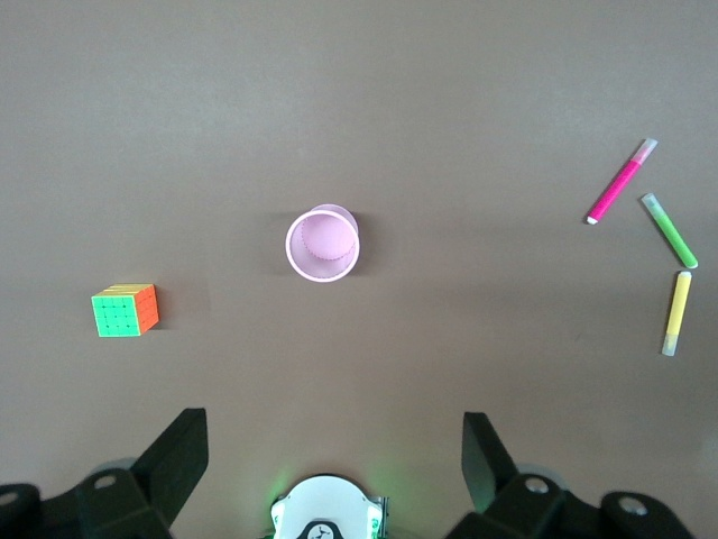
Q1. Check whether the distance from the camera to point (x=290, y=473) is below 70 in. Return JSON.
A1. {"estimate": true}

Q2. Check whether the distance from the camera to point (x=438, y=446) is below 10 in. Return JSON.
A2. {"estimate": false}

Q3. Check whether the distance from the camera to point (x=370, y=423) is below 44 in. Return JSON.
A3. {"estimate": true}

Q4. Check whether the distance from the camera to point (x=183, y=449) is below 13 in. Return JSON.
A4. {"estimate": true}

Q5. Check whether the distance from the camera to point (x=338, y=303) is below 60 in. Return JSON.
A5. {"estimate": true}

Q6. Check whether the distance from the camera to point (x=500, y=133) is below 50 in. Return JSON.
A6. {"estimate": true}

